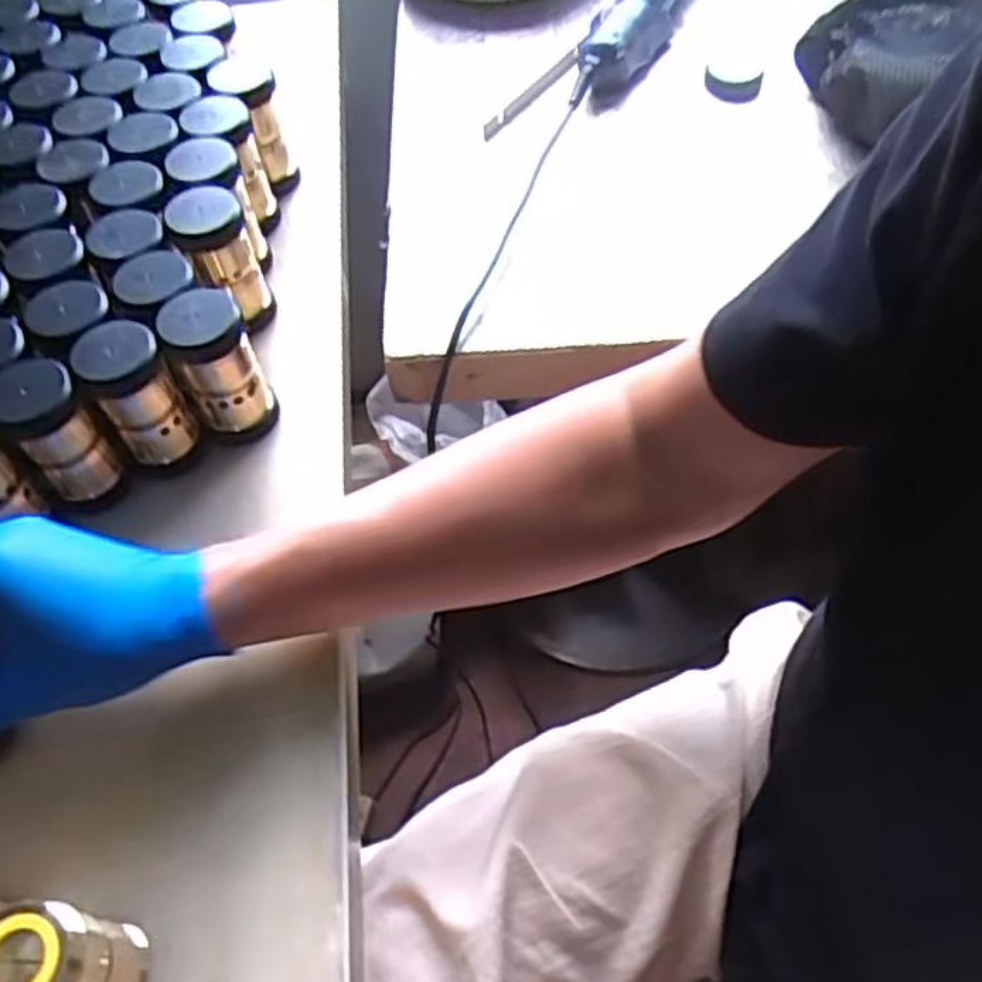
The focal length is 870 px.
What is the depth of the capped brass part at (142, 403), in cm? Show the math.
Edges: (100, 324), (171, 468)
Real size ≈ 8.8 cm
Size in pixels = √((171 - 100)² + (468 - 324)²) = 161 px
Depth = focal length × real size / size in pixels = 870 × 8.8 / 161 = 47.6 cm
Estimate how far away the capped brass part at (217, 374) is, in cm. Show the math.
Edges: (185, 291), (247, 441)
Real size ≈ 9.2 cm
Size in pixels = √((247 - 185)² + (441 - 291)²) = 162 px
Depth = focal length × real size / size in pixels = 870 × 9.2 / 162 = 49.4 cm
